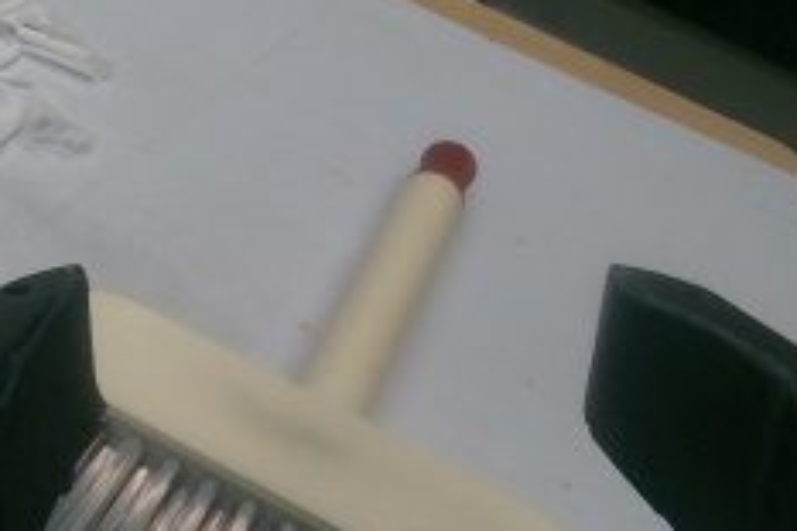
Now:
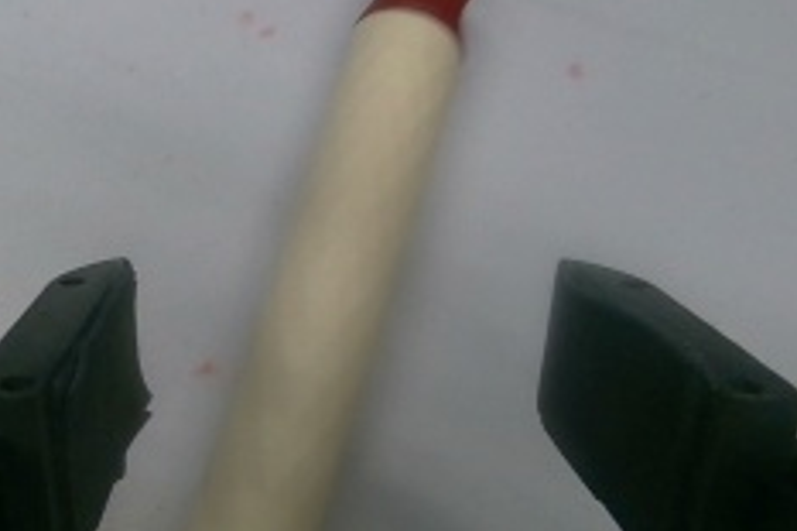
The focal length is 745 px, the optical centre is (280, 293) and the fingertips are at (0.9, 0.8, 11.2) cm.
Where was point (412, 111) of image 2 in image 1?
[437, 221]
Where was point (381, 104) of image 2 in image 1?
[422, 213]
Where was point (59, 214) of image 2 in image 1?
[222, 236]
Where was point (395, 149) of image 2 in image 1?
[425, 238]
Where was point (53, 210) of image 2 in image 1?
[219, 234]
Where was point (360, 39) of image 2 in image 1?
[411, 182]
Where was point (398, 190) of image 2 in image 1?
[426, 258]
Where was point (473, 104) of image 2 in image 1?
[466, 238]
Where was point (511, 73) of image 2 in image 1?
[488, 229]
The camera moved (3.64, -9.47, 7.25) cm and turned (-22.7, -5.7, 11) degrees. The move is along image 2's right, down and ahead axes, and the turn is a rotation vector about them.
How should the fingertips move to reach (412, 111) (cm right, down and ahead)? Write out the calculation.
In image 1: (437, 221)
Lens distortion: small
With the camera's turn undone = (437, 221) rotated by (22.7, 5.7, -11) degrees = (494, -156)
Shift in y = -156 − 111 = -267 px
Pixels from centre = -156 − 293 = -449 px
Depth = (focal length × move down − pixels from centre × move ahead) ÷ shift = (745 × (-9.47) − (-449) × 7.25) ÷ (-267) = (-7055.15 − (-3255.25)) ÷ (-267) = -3799.9 ÷ (-267) = 14.2 cm
Right of the camera = (x − centre x) × depth ÷ focal length = (412 − 280) × 14.2 ÷ 745 = 2.5 cm
Down from the camera = (y − centre y) × depth ÷ focal length = (111 − 293) × 14.2 ÷ 745 = -3.5 cm
Offset = (right, down, depth) − fingertips = (2.5, -3.5, 14.2) − (0.9, 0.8, 11.2) = (1.6, -4.3, 3.0) cm
Would closing now pinch that exact spot? no
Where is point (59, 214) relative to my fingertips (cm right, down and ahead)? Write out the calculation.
In image 1: (222, 236)
Lens distortion: small
With the camera's turn undone = (222, 236) rotated by (22.7, 5.7, -11) degrees = (253, -78)
Shift in y = -78 − 214 = -292 px
Pixels from centre = -78 − 293 = -371 px
Depth = (focal length × move down − pixels from centre × move ahead) ÷ shift = (745 × (-9.47) − (-371) × 7.25) ÷ (-292) = (-7055.15 − (-2689.75)) ÷ (-292) = -4365.4 ÷ (-292) = 14.9 cm
Right of the camera = (x − centre x) × depth ÷ focal length = (59 − 280) × 14.9 ÷ 745 = -4.4 cm
Down from the camera = (y − centre y) × depth ÷ focal length = (214 − 293) × 14.9 ÷ 745 = -1.6 cm
Offset = (right, down, depth) − fingertips = (-4.4, -1.6, 14.9) − (0.9, 0.8, 11.2) = (-5.3, -2.4, 3.7) cm
Would closing now pinch that exact spot? no
